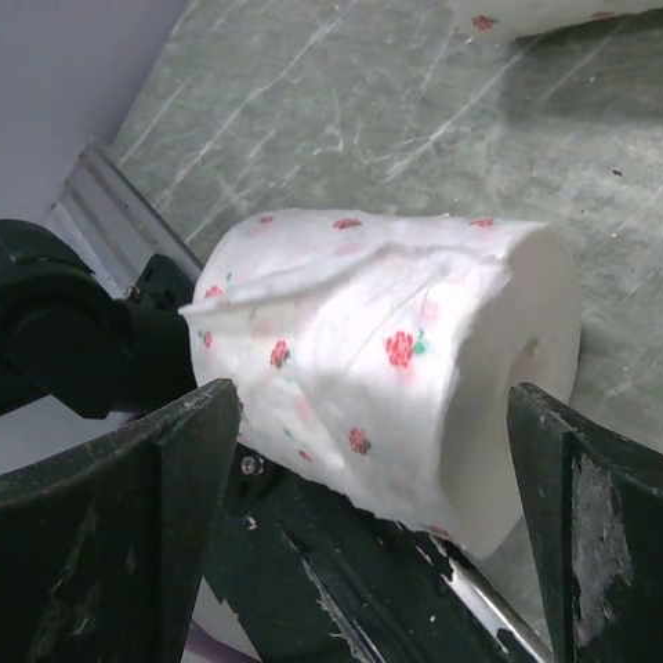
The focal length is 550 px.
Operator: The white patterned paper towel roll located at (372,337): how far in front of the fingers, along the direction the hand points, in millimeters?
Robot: about 13 millimeters
